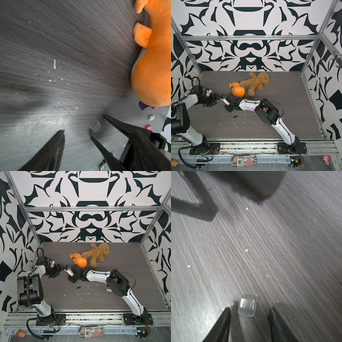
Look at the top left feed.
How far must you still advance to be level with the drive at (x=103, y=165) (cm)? 5.5
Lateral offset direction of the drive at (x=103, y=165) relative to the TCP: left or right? right
